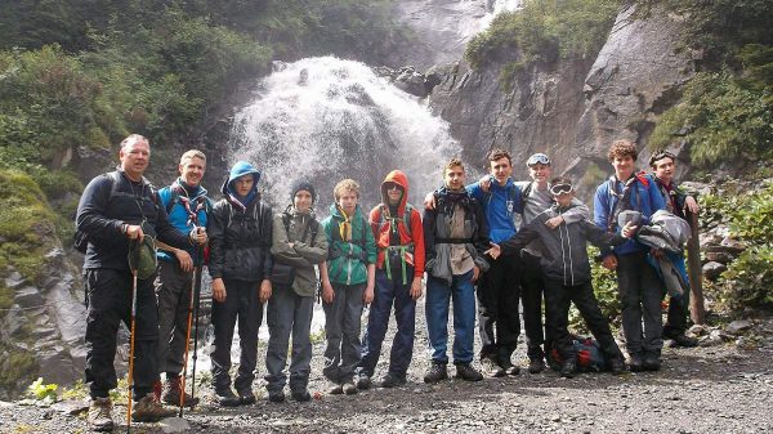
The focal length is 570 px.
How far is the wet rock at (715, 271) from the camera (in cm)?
796.9
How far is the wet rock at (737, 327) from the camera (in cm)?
678.9
